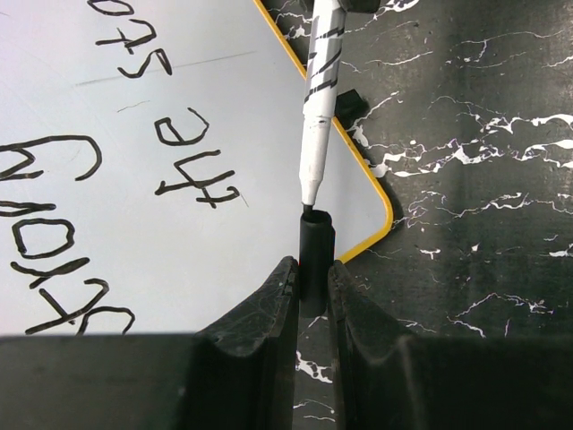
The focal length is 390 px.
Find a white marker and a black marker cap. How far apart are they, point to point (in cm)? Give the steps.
White marker: at (316, 107), depth ≈ 11.7 cm
Black marker cap: at (316, 230), depth ≈ 13.0 cm
Offset across the image ≈ 3.8 cm
Depth offset = 13.0 − 11.7 = 1.3 cm
Total distance = √(offset across the image² + depth offset²) = √(3.8² + 1.3²) = 4.0 cm
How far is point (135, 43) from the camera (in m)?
0.26
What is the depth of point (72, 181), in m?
0.21
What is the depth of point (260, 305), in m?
0.09
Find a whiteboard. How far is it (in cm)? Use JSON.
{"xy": [124, 102], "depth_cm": 24.2}
